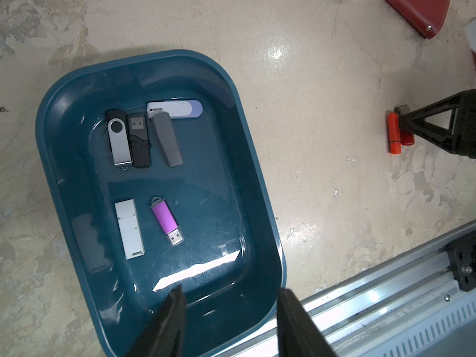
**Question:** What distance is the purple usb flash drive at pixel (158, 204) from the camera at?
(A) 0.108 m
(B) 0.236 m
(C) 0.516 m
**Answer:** B

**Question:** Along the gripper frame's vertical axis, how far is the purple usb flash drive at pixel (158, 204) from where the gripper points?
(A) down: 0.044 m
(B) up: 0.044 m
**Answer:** A

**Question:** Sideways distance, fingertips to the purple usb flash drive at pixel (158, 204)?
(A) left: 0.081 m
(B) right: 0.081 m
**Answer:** A

